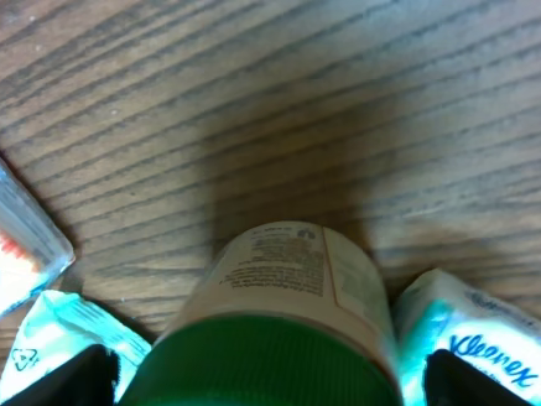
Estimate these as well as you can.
Input: For the green cap located at column 249, row 381, what's the left/right correction for the gripper (centimetres)?
Output: Left by 0.5 centimeters.
Input: Range to the green cap located at column 249, row 381 (centimetres)?
Output: About 6.8 centimeters.
